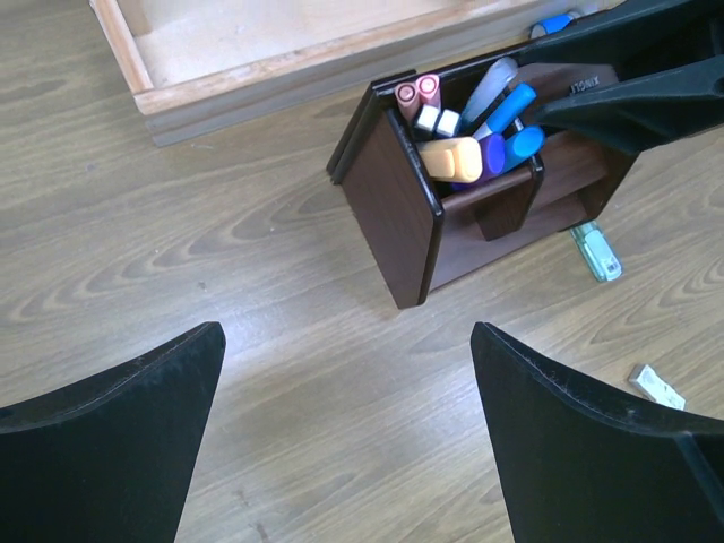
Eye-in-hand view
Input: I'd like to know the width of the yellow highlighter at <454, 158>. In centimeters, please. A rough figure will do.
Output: 2cm
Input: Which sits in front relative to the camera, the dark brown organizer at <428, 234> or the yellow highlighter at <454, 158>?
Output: The yellow highlighter
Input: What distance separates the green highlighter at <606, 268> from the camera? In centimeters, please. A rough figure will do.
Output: 41cm
